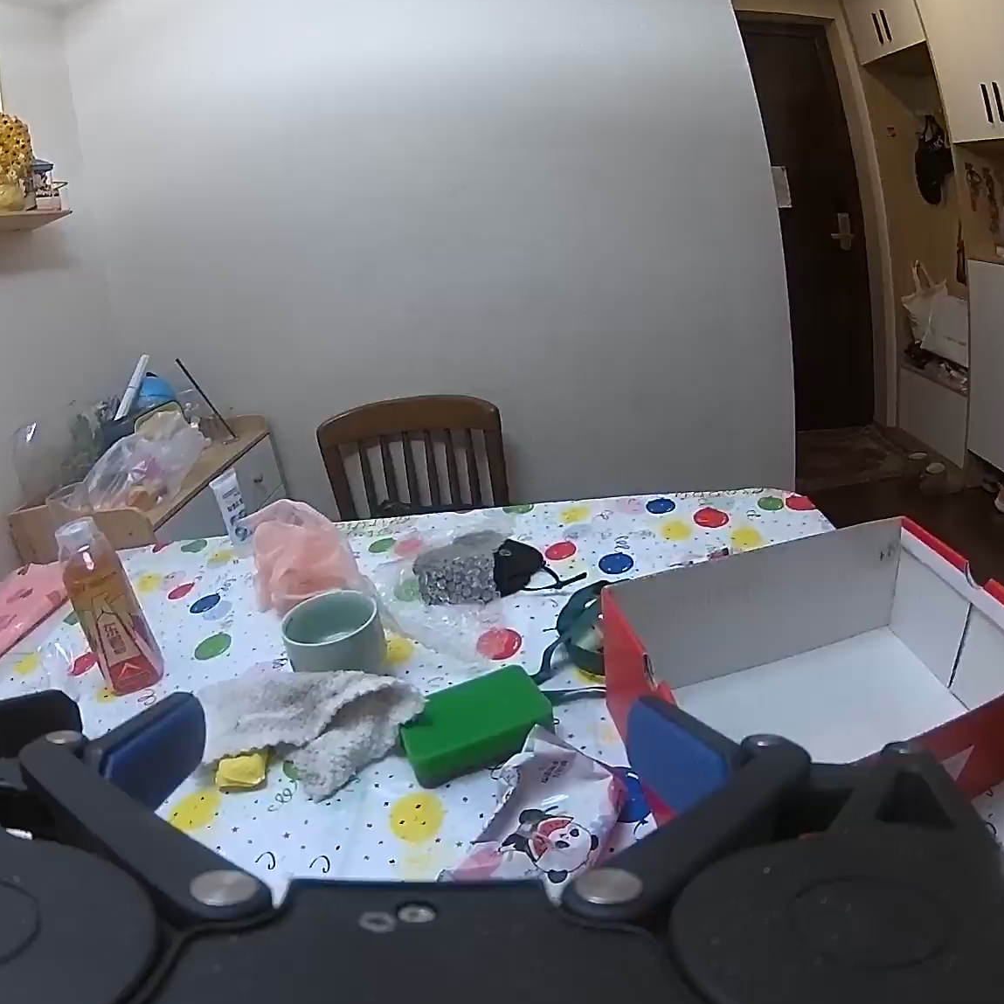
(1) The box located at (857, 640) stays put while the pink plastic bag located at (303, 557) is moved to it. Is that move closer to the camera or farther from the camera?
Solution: Closer
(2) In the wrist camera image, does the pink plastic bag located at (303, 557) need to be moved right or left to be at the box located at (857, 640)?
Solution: Right
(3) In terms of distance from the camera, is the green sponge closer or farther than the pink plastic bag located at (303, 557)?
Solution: Closer
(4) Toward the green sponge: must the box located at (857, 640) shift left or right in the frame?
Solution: Left
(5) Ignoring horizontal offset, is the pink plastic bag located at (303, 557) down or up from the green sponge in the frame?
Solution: Up
